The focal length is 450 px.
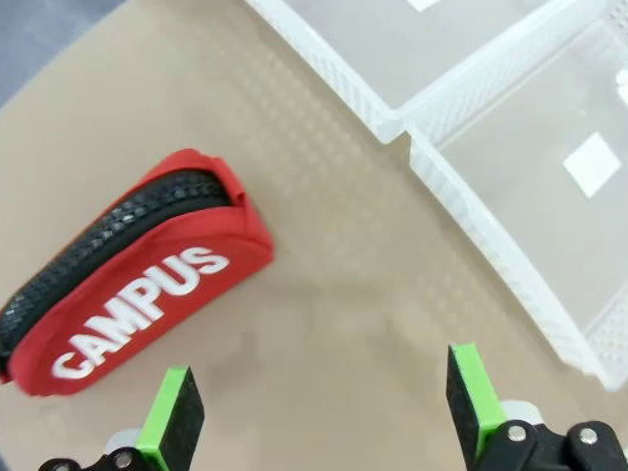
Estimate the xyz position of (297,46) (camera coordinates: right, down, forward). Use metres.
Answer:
(-0.011, -0.147, 0.332)

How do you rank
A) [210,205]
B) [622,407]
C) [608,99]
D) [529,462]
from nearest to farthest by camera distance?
[529,462], [210,205], [622,407], [608,99]

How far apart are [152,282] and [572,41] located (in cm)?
40.2

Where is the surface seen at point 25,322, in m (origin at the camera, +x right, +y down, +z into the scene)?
(-0.171, 0.052, 0.228)

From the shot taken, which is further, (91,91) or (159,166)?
(91,91)

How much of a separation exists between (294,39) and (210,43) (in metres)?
0.09

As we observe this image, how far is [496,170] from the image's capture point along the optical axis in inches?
12.71

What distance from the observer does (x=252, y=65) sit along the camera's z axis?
35.3 cm

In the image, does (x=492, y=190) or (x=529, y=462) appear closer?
(x=529, y=462)

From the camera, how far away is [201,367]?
0.32m

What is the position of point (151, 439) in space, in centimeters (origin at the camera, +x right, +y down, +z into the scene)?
(-4.0, 5.1, 10.0)

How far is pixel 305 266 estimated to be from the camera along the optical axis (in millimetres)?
323

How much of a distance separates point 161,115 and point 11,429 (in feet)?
1.01

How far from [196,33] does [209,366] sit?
10.98 inches

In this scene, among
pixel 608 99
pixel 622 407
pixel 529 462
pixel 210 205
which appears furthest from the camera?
pixel 608 99

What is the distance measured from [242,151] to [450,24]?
0.680 ft

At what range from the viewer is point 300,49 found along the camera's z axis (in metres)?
0.34

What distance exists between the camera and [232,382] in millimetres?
312

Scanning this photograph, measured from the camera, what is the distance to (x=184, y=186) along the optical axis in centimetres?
24.3

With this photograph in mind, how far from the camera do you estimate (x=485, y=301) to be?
0.31m

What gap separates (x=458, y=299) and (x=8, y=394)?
0.38 metres

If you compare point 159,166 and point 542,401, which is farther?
point 542,401

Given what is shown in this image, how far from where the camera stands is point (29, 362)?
24.2 cm
